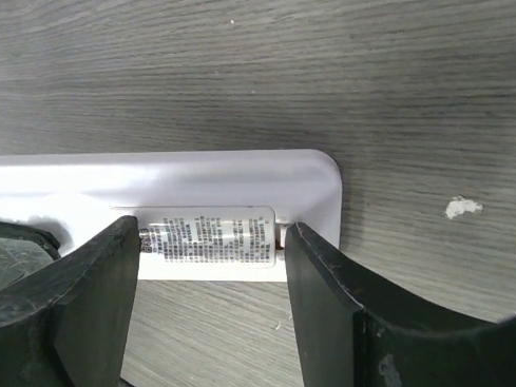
> Does the hand's line of travel pass the slim white plastic remote control at a distance of 4.1 cm or less? Write 1 for yes and 0 for no.
1
> Distance, please: fingertips to the battery. Reply in plain English.
About 0.3 cm.
> How far ahead, along the approach direction, is the slim white plastic remote control from the gripper fingers? Reply in plain English.
Around 1.0 cm to go.
